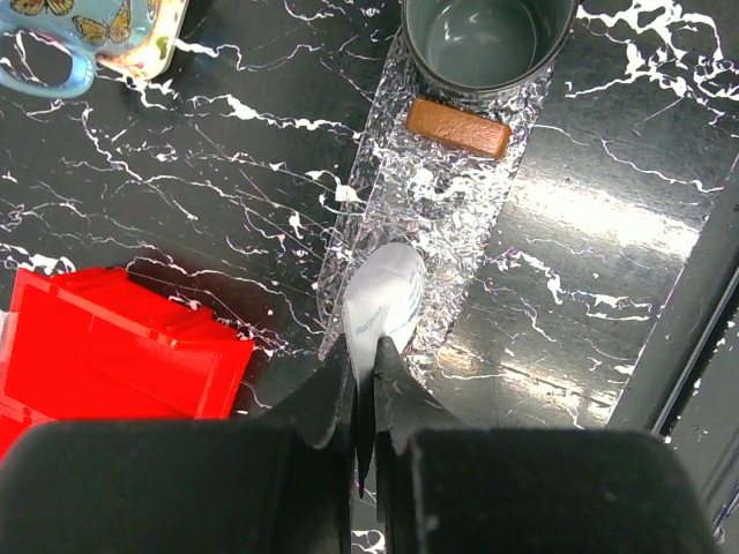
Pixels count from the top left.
The point at (442, 45) appears at a camera distance of 31.2 cm.
From the lens, the point at (679, 113) is about 30.4 cm away.
Judging by eye, the point at (208, 51) is 35.9 cm from the camera.
The depth of the point at (550, 161) is 32.5 cm.
The camera sees the point at (289, 161) at a depth of 36.4 cm.
The camera's distance to the point at (113, 316) comes out to 33.3 cm.
